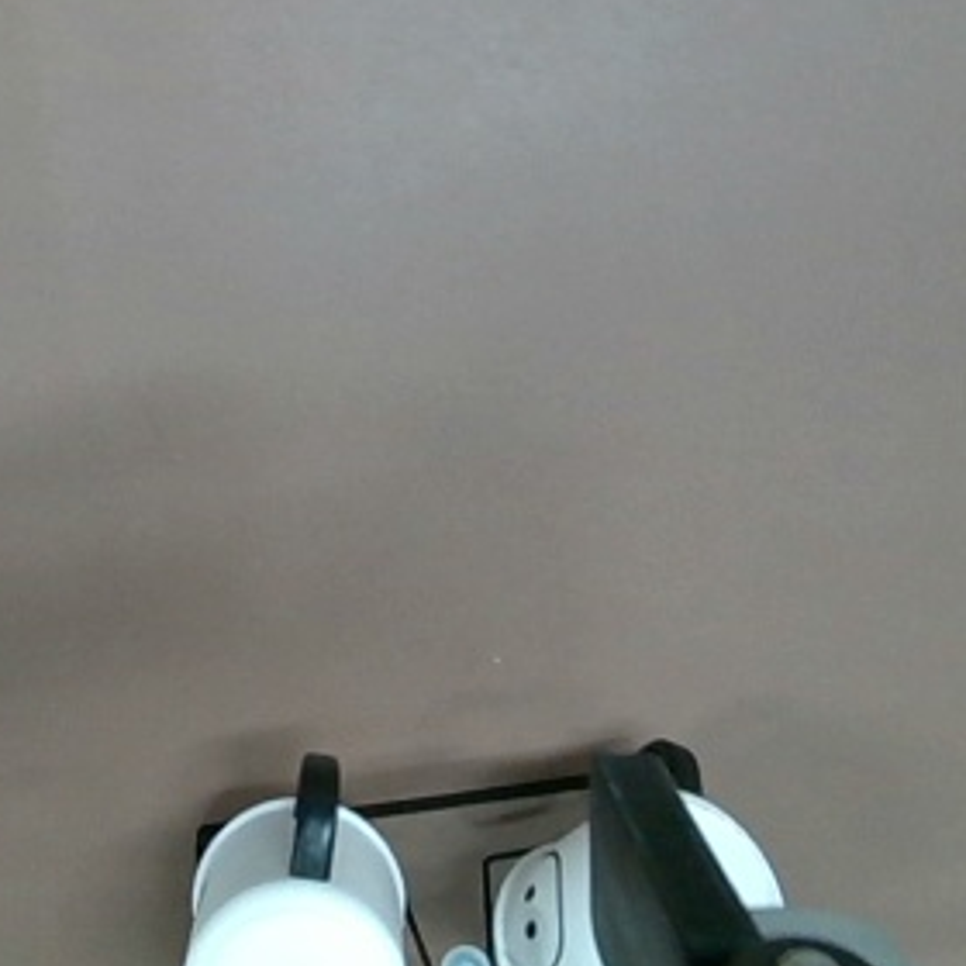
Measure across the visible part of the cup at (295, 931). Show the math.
Real span ~ 8.3 cm
Edge pixels: (191, 931), (401, 931)
Apparent span = 401 - 191 = 210 px
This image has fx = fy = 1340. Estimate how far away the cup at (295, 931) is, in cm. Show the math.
Distance = focal length * real span / apparent span = 1340 * 8.3 / 210 = 53.0 cm
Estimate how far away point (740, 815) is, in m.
0.652
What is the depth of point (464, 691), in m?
0.648
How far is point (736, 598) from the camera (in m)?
0.644
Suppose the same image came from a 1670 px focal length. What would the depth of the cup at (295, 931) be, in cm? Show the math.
Distance = focal length * real span / apparent span = 1670 * 8.3 / 210 = 66.0 cm
